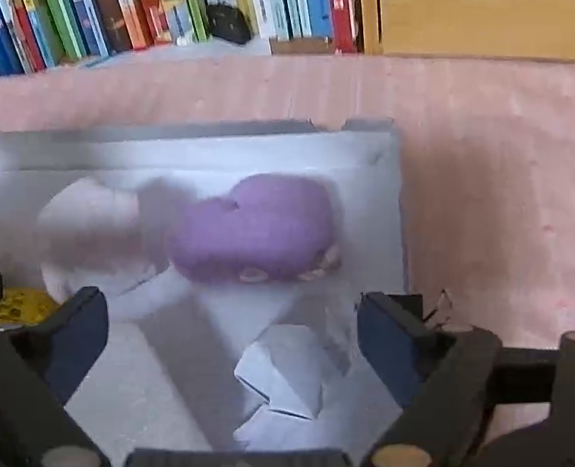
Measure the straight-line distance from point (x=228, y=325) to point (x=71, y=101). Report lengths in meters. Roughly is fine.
0.27 metres
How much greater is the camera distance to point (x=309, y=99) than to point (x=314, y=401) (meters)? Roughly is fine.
0.18 metres
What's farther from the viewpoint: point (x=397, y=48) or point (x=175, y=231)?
point (x=397, y=48)
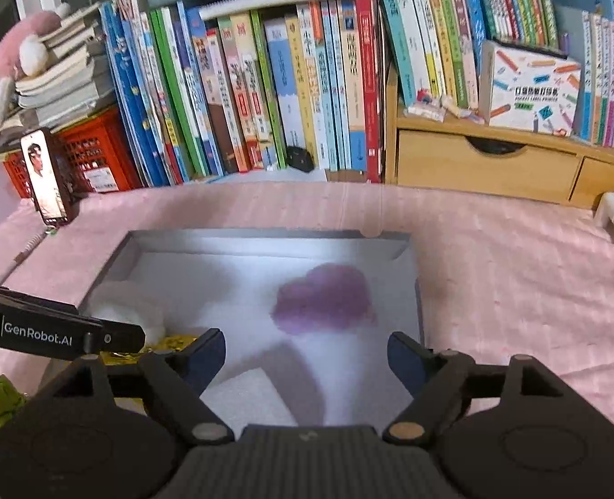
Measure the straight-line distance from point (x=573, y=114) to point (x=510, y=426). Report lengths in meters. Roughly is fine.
0.42 metres
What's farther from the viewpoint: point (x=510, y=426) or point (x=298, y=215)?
point (x=298, y=215)
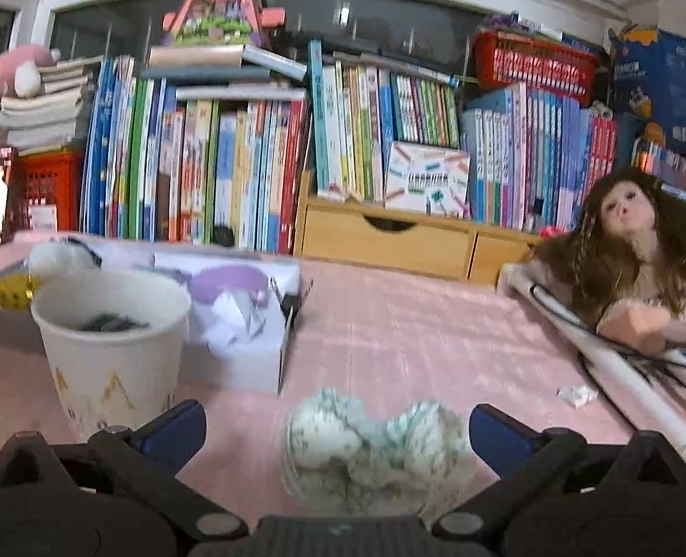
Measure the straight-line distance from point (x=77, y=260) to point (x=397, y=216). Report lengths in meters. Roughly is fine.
0.42 metres
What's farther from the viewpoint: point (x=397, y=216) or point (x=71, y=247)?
point (x=397, y=216)
